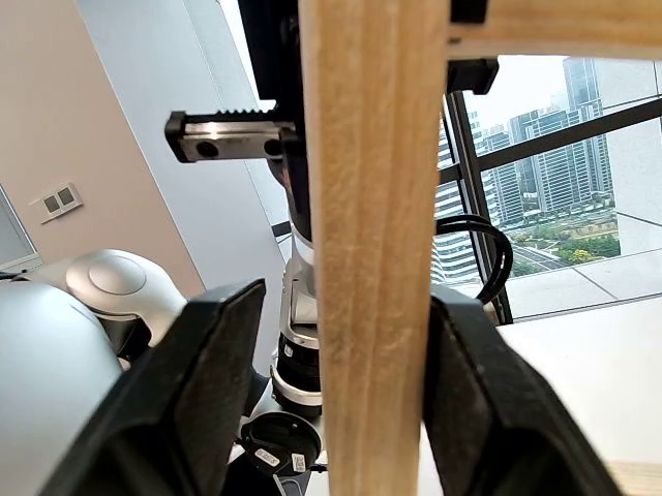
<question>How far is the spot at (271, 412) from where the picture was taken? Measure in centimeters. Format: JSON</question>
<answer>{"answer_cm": 25.5}</answer>
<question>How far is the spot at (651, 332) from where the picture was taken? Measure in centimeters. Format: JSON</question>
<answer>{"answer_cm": 41.6}</answer>
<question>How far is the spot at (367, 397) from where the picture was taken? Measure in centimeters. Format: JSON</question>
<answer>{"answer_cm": 7.4}</answer>
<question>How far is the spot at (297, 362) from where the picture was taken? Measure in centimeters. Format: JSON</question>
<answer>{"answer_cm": 24.6}</answer>
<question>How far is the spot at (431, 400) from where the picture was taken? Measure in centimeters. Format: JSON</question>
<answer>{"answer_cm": 7.6}</answer>
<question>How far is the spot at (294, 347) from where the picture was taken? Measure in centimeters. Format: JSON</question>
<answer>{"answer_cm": 24.3}</answer>
